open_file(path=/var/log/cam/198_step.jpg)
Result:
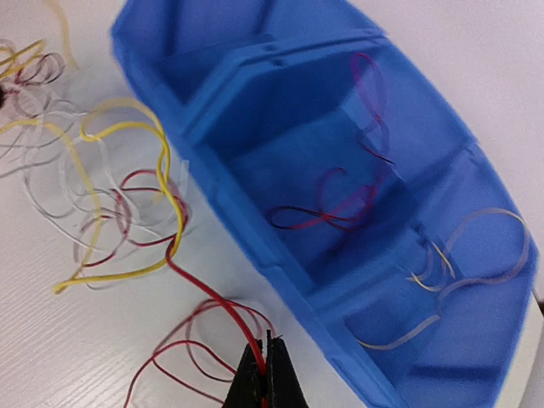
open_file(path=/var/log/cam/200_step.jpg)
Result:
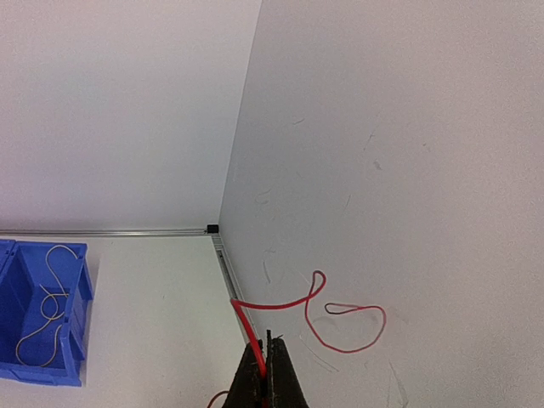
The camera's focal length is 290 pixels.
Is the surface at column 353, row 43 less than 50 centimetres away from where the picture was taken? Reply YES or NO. YES
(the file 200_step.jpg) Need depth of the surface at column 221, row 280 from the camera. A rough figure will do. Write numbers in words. Sixty-two centimetres
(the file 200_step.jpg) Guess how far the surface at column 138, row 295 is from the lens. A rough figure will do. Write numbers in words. Fifty-three centimetres
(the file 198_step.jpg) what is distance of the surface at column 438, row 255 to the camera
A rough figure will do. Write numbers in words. Thirty-two centimetres
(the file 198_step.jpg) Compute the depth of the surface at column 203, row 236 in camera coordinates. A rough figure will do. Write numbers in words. Twenty-four centimetres
